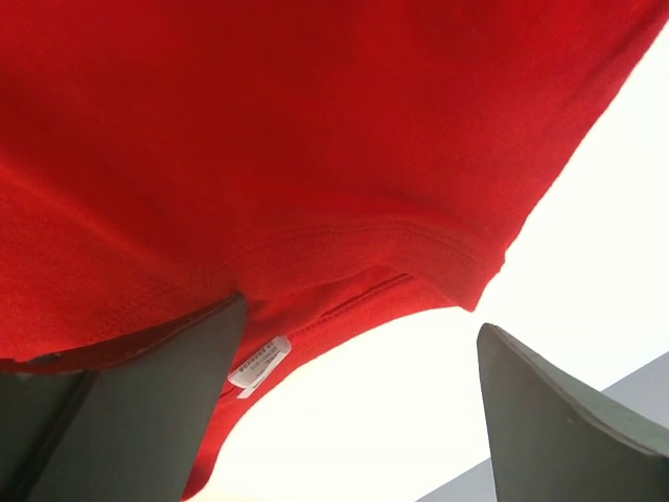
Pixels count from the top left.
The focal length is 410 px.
Operator: What depth does the camera see the spot at 586,412 at? Roughly is fine. Use a full sentence.
Robot: The distance from the camera to the spot at 586,412 comes out to 80 mm.
Operator: Compared with the spot at 279,354, is the spot at 285,27 closer to the camera? Reply YES or NO.
Robot: YES.
Operator: How do the spot at 83,114 and the spot at 338,482 compare, which is closer to the camera? Answer in a sentence.
Robot: In the comparison between the spot at 83,114 and the spot at 338,482, the closer to the camera is the spot at 83,114.
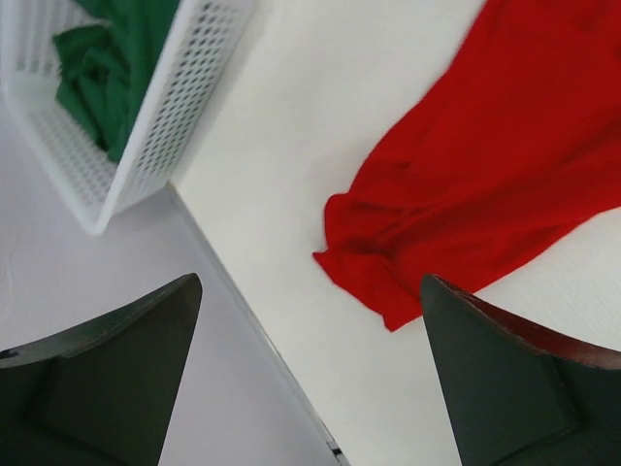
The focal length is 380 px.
Operator: What depth does the camera see the spot at 193,163 at? Roughly is fine. Use a full sentence.
Robot: The distance from the camera to the spot at 193,163 comes out to 472 mm.
Operator: Compared with the spot at 191,110, is the spot at 209,192 closer to the camera? Reply YES or NO.
Robot: NO.
Operator: How do the spot at 413,29 and the spot at 388,390 compare, which is closer to the camera? Answer in a sentence.
Robot: In the comparison between the spot at 413,29 and the spot at 388,390, the closer to the camera is the spot at 413,29.
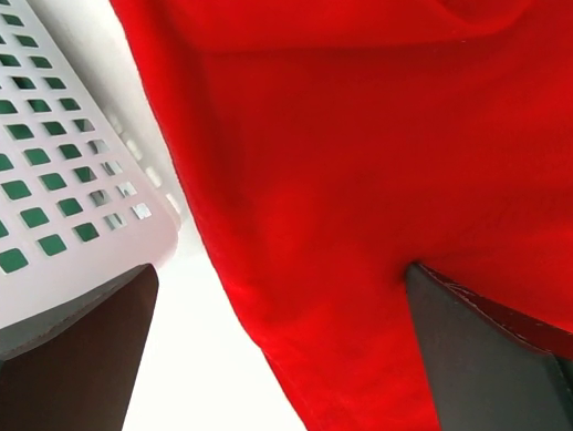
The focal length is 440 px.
Operator: What depth does the camera see the spot at 157,38 at? Roughly is fine. Use a full sentence.
Robot: The distance from the camera to the spot at 157,38 comes out to 136 mm.
Operator: Compared with the spot at 254,288, is the spot at 433,378 closer to the camera? Reply YES or NO.
Robot: YES.
Operator: How do the spot at 424,244 and the spot at 183,221 compare, which is closer to the camera? Answer in a sentence.
Robot: In the comparison between the spot at 424,244 and the spot at 183,221, the closer to the camera is the spot at 424,244.
